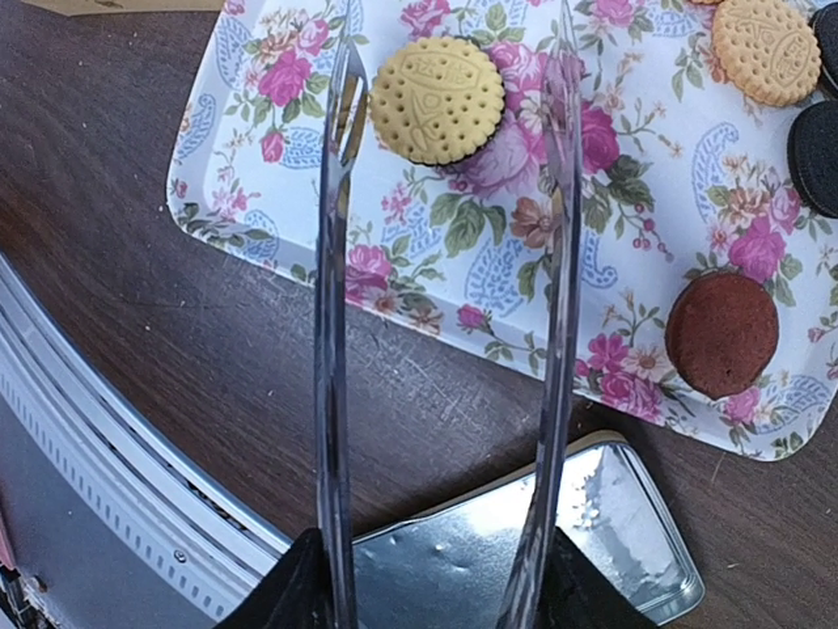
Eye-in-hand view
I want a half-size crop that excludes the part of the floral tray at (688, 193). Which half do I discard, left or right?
right
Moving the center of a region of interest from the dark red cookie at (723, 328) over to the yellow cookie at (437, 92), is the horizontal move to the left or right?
left
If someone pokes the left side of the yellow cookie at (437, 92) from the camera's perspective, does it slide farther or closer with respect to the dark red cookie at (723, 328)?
closer
